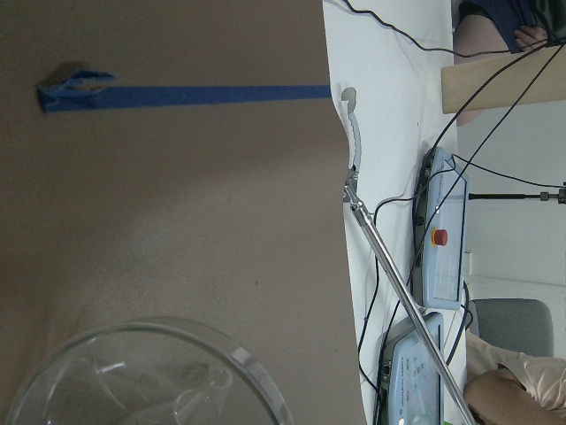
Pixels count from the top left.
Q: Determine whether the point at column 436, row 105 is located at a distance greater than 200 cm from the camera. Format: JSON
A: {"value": false}
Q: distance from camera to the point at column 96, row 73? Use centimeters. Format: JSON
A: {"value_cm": 18.4}
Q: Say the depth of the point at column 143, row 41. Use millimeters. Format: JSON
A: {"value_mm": 202}
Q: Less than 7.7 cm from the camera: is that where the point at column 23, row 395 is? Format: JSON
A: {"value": false}
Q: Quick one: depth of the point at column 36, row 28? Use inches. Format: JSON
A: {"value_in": 6.5}
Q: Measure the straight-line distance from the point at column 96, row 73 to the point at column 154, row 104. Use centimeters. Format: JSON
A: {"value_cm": 3.1}
